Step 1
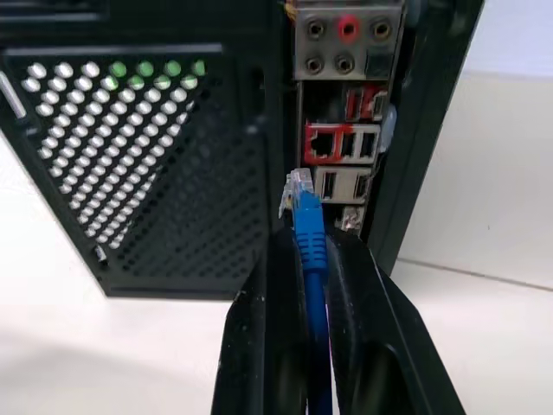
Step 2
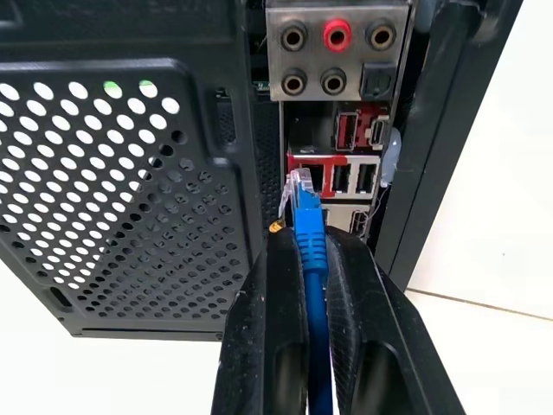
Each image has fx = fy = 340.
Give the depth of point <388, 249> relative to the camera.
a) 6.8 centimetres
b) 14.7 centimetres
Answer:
b
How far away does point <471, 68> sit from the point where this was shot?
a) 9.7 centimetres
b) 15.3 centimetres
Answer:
a
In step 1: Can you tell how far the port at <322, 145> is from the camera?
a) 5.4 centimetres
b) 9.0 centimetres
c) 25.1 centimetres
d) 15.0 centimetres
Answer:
d
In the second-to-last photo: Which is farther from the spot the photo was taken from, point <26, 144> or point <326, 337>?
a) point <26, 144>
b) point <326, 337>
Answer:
a
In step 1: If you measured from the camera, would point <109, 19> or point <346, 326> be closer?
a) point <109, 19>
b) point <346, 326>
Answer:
b
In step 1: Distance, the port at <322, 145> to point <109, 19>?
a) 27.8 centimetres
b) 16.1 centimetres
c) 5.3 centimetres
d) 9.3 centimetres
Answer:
d
